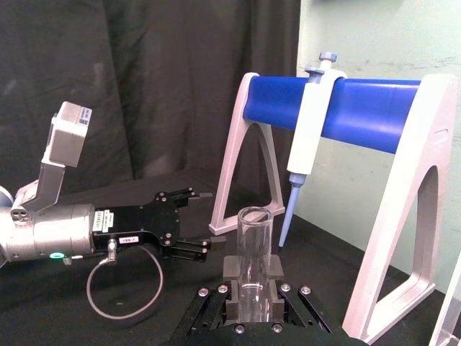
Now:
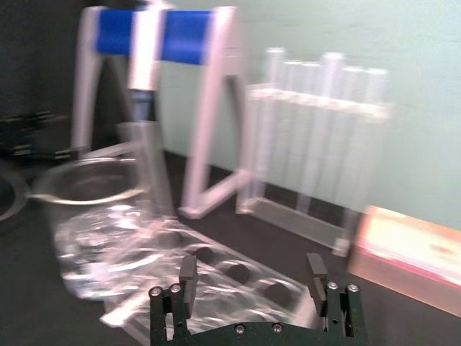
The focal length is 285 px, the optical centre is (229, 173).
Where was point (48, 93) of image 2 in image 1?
[194, 145]
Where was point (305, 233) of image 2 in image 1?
out of view
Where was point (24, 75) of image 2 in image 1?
[176, 130]
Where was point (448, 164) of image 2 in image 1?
out of view
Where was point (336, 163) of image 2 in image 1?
out of view
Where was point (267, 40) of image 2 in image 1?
hidden
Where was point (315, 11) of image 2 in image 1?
out of view
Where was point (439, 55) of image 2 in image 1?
out of view
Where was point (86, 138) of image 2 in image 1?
[224, 204]
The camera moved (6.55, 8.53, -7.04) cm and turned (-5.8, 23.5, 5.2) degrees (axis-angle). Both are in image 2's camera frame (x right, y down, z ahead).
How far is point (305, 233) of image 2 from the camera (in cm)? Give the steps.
Same point in image 1: out of view, so can't triangulate
Estimated depth ≈ 38.9 cm
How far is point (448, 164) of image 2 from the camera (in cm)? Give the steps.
Same point in image 1: out of view, so can't triangulate
Estimated depth ≈ 62.2 cm
